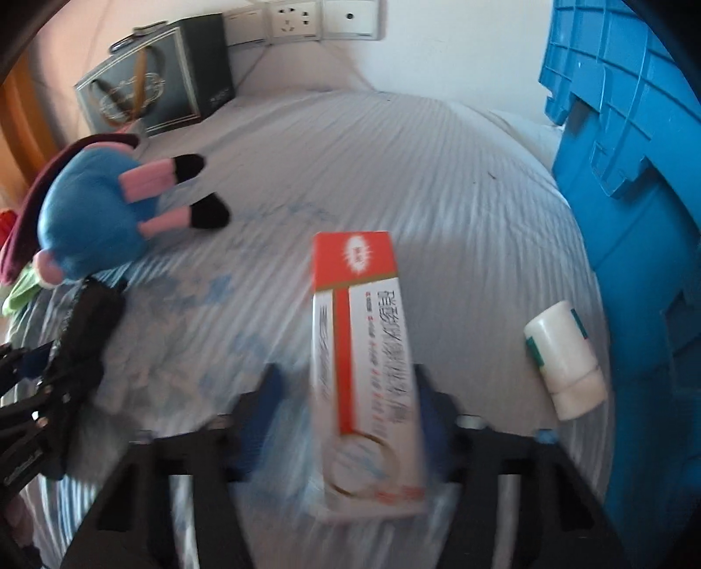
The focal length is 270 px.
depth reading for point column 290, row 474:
9.6 centimetres.
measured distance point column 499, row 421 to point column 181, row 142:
40.7 centimetres.
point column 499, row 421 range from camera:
10.5 centimetres.
